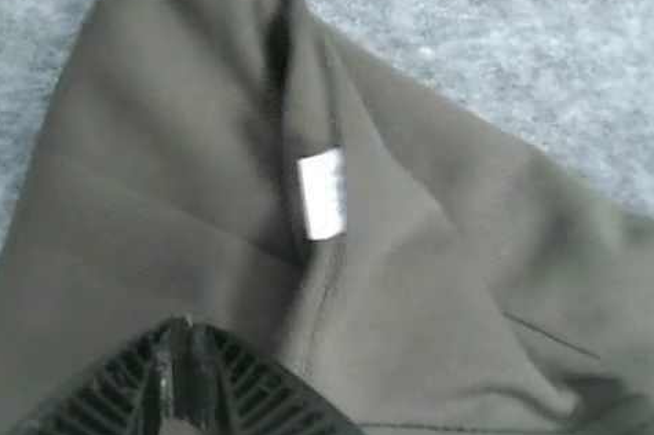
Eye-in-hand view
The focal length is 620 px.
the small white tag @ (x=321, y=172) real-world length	2 centimeters
